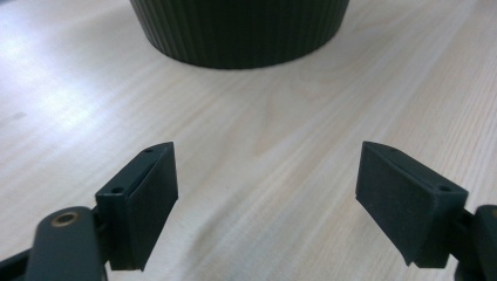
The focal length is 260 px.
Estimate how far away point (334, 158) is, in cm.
15.0
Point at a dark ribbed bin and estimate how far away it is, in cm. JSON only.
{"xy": [229, 34], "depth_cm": 17.4}
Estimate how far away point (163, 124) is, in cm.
16.9
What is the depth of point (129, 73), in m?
0.203
